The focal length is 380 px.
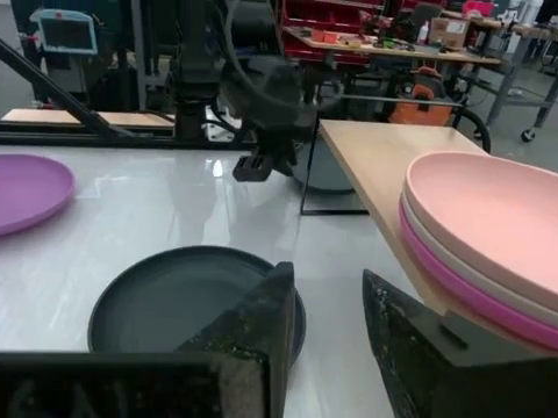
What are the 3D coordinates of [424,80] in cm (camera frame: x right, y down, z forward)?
(111.8, -98.4, 285.1)

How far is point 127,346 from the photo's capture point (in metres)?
0.33

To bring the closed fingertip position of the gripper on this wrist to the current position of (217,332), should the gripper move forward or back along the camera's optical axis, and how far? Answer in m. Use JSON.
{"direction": "back", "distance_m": 0.043}

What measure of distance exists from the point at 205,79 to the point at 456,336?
62.0 centimetres

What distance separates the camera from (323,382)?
331 millimetres

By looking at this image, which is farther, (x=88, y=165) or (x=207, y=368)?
(x=88, y=165)

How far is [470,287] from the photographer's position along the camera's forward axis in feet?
0.66

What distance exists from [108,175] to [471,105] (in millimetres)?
3730

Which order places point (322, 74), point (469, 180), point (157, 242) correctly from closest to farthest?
point (469, 180) → point (157, 242) → point (322, 74)

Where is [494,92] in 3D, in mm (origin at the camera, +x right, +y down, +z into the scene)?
(1883, -1020, 3226)

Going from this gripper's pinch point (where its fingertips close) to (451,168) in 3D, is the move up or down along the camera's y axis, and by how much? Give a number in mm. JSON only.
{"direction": "up", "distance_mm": 52}

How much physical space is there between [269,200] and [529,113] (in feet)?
14.16

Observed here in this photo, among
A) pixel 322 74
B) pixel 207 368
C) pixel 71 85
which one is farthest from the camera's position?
pixel 322 74

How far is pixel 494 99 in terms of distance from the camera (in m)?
3.37

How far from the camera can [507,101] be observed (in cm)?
315.2

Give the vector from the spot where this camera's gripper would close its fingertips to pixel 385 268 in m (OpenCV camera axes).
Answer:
(0.122, 0.057, 0.363)

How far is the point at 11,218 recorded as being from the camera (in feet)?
1.51

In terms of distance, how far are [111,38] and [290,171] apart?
2.21 m

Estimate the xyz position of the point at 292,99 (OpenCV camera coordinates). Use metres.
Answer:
(0.016, -0.130, 0.445)

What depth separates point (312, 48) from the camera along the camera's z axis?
9.656 ft

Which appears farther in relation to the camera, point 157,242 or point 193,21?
point 193,21

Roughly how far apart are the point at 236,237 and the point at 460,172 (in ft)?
0.93

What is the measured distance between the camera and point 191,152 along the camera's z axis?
0.68m

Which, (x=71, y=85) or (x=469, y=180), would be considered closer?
(x=469, y=180)

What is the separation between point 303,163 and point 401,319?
597mm

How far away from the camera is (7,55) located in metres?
0.56

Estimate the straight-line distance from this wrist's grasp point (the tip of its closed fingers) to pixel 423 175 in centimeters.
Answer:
20.6
